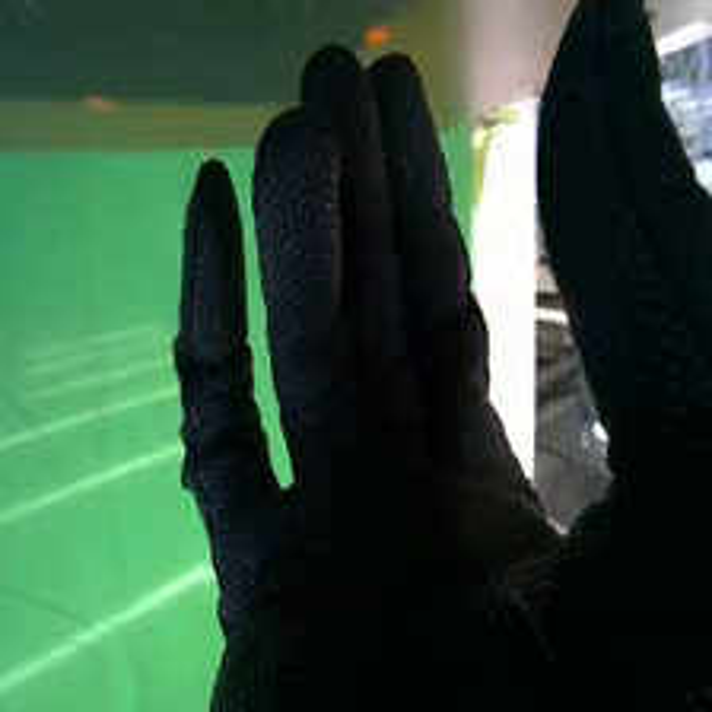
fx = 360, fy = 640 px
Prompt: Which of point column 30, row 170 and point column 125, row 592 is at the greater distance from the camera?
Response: Point column 125, row 592, I'd say.

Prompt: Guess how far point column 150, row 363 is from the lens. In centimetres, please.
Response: The depth is 73.0 centimetres.

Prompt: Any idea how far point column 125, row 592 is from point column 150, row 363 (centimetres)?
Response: I get 26.9 centimetres.

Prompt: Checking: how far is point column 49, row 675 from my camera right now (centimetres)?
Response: The camera is 67.7 centimetres from point column 49, row 675.

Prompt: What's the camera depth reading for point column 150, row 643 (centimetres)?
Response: I'd estimate 76.0 centimetres.

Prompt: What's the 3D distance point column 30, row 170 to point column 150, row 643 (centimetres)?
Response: About 56.0 centimetres, straight-line.

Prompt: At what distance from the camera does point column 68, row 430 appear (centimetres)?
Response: It's 66.3 centimetres away.

